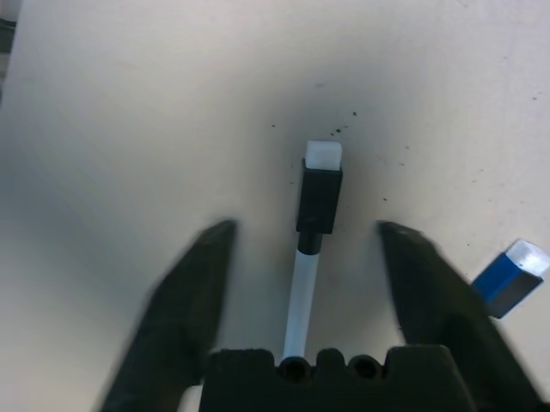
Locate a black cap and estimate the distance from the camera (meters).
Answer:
(319, 197), 0.118 meters

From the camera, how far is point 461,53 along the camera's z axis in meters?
0.099

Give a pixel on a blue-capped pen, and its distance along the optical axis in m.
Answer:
(512, 275), 0.134 m

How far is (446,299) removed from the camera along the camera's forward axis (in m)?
0.081

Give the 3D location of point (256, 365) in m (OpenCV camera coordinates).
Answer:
(-0.003, 0.029, 0.061)

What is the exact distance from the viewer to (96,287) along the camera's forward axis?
0.149 meters

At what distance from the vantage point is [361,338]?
0.160m

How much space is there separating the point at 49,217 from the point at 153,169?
50 mm

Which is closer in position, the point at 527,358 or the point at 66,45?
the point at 66,45

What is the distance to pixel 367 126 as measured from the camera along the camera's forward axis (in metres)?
0.110

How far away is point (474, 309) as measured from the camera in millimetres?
78

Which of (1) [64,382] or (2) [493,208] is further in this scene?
(1) [64,382]

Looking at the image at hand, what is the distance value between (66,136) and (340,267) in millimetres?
113

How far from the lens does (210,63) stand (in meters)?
0.102

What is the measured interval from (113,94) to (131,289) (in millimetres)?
85

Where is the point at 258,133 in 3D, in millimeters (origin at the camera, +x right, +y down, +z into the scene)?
(-5, -24, 113)

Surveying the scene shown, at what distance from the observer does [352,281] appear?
0.468 feet

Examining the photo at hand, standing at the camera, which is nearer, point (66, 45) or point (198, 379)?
point (198, 379)

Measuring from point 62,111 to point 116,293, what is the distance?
0.268 ft
